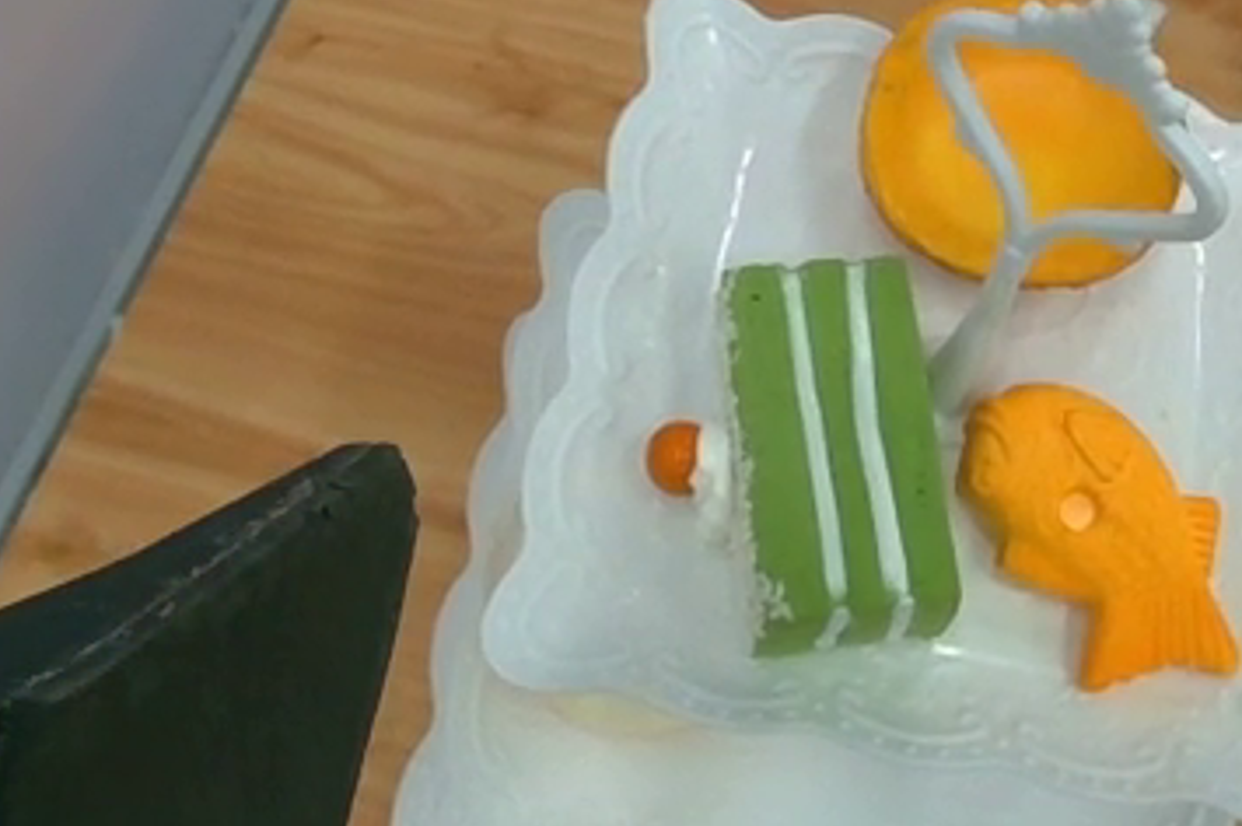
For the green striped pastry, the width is 3.4cm.
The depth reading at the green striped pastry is 25.0cm.
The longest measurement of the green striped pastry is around 6.5cm.
